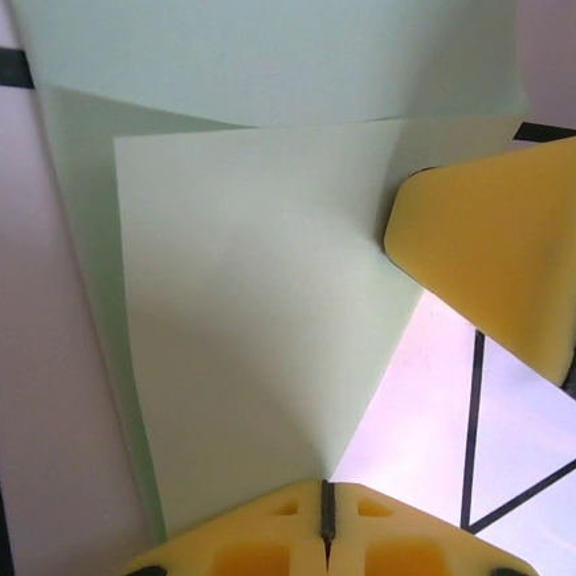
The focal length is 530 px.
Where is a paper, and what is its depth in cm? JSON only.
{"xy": [268, 302], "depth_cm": 8.4}
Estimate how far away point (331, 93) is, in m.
0.08
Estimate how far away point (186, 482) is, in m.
0.08
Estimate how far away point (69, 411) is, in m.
0.07
